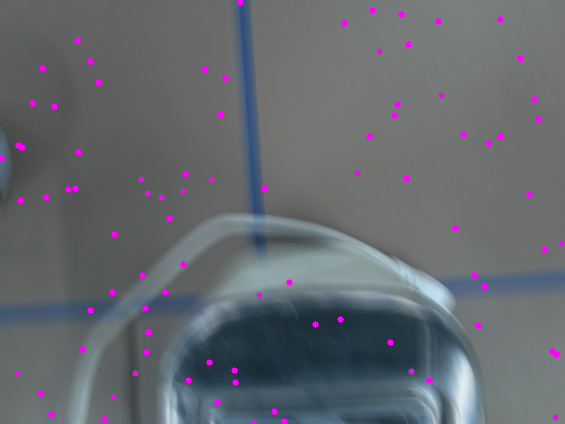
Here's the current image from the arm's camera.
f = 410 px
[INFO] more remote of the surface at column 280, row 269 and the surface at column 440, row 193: The surface at column 440, row 193.
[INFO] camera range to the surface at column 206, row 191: 372 mm.
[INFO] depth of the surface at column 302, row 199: 372 mm.
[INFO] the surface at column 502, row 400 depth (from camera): 379 mm.
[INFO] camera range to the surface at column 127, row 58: 367 mm.
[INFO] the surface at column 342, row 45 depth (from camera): 365 mm.
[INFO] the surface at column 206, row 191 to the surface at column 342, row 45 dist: 179 mm.
